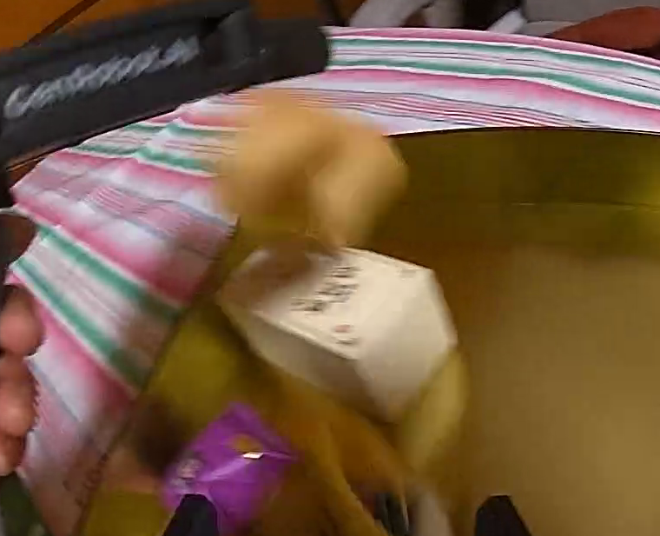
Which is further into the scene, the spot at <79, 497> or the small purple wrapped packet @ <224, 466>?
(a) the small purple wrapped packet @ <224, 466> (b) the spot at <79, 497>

b

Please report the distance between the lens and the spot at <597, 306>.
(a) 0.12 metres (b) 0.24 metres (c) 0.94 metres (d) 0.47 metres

b

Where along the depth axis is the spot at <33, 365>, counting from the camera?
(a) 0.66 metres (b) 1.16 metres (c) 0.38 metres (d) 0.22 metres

c

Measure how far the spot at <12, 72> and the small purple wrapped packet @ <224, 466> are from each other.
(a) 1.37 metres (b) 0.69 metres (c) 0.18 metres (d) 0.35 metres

c

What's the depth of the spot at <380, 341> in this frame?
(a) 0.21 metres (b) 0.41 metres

a

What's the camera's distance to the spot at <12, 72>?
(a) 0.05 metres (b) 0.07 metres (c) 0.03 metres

b

